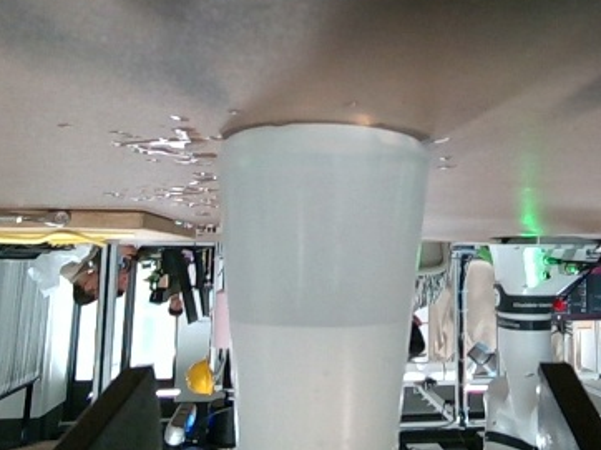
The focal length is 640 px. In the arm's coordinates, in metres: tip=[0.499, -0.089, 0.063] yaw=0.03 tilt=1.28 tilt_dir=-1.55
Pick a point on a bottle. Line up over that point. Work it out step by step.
Bottle: at (324, 283)
Going straight down, the gripper lands at: (357, 112)
Gap right in the picture: about -0.009 m
Gap up in the picture: about -0.020 m
Picture right, in the arm's axes = (cos(yaw), sin(yaw)) = (cos(0.03), sin(0.03)) = (1.000, 0.030)
Picture up, in the arm's axes = (-sin(yaw), cos(yaw)) = (-0.030, 1.000)
Move = gap right * picture right + gap up * picture up = -0.009 * (1.000, 0.030) + (-0.020) * (-0.030, 1.000) = (-0.008, -0.020) m
Target = tip + move = (0.499, -0.089) + (-0.008, -0.020) = (0.491, -0.109) m
Distance to move = sqrt((-0.008)^2 + (-0.020)^2) = 0.022 m
Lined up to begin with (within 0.02 m)? 0.022 >= 0.02, so no
